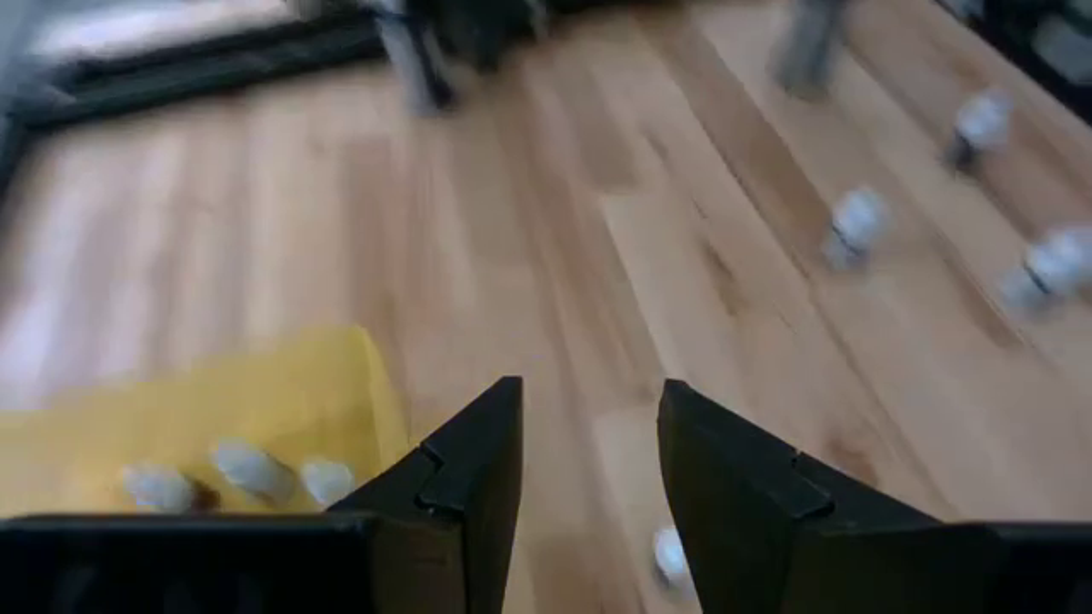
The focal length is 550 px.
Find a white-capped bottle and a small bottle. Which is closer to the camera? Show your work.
White-capped bottle: at (251, 469), depth ≈ 23.3 cm
Small bottle: at (859, 222), depth ≈ 29.0 cm
Compare the depths: 23.3 < 29.0
Closer: white-capped bottle
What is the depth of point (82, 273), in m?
0.355
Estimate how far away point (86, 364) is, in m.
0.317
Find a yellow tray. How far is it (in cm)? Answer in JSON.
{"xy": [297, 398], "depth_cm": 29.2}
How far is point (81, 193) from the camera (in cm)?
39.8
